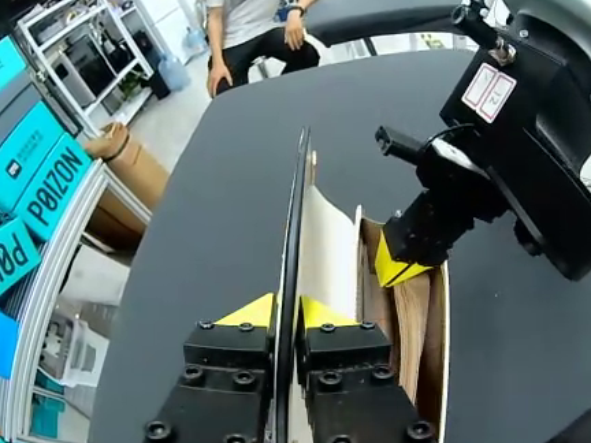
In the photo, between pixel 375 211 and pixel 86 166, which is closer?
pixel 375 211

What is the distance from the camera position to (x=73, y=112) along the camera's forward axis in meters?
1.910

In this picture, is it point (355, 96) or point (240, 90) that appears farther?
point (240, 90)

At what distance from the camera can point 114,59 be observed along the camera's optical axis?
99.86 inches

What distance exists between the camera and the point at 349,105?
50.8cm

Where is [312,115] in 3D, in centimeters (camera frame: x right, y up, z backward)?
(3.4, 20.2, -52.7)

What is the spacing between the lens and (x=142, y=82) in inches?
121.60

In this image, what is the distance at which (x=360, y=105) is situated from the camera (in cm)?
49.9

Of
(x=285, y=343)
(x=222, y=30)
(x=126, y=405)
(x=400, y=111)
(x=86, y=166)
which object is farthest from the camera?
(x=222, y=30)

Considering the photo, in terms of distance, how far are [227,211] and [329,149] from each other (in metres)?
0.191

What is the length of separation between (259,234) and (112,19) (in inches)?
151.74

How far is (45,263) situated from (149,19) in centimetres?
382.6

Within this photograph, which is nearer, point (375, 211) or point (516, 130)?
point (516, 130)

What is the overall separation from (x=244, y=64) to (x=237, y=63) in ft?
0.127

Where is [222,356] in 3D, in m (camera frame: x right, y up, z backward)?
(-0.022, -0.042, -0.081)

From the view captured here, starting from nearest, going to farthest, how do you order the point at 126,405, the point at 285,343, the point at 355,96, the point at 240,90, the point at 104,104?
the point at 285,343, the point at 126,405, the point at 355,96, the point at 240,90, the point at 104,104

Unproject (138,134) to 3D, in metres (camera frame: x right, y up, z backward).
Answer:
(-1.736, 0.934, -2.768)

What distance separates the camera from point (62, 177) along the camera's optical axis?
0.703m

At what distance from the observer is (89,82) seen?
2228 mm

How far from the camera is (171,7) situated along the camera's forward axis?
3.259m

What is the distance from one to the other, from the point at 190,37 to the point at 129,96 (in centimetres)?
137.3

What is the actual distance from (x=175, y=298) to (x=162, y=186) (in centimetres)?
82.4

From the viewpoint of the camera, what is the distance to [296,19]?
3.277ft
